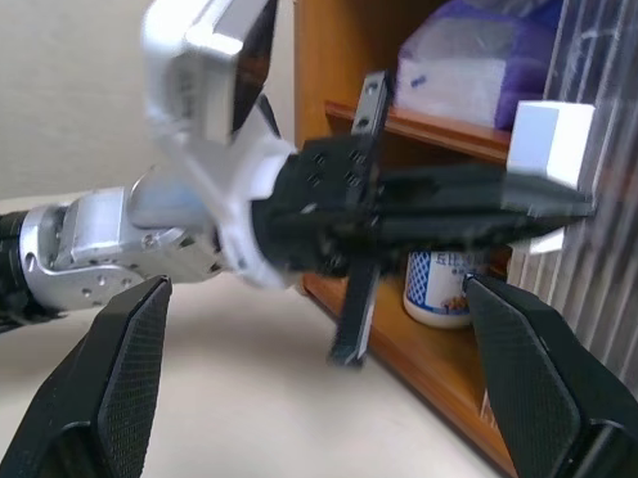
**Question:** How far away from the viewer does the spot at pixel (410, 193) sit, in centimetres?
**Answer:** 17.3 cm

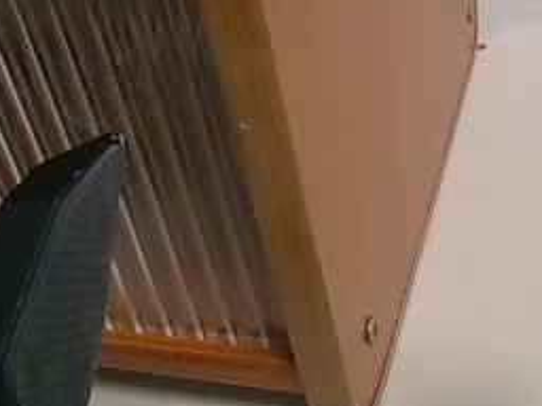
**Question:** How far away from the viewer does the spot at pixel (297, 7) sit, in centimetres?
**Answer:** 12.8 cm

